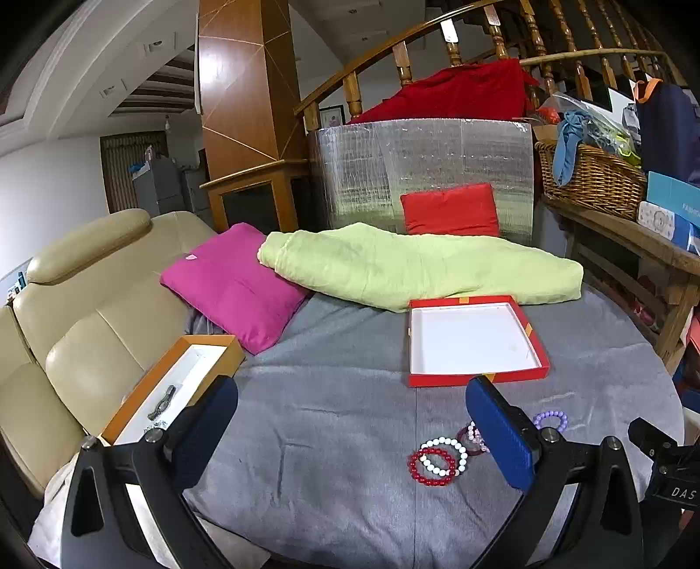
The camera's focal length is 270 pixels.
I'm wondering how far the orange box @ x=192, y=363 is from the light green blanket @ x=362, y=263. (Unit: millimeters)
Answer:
about 439 millimetres
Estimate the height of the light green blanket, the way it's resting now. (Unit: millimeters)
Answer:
about 165 millimetres
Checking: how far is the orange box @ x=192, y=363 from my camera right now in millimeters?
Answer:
about 480 millimetres
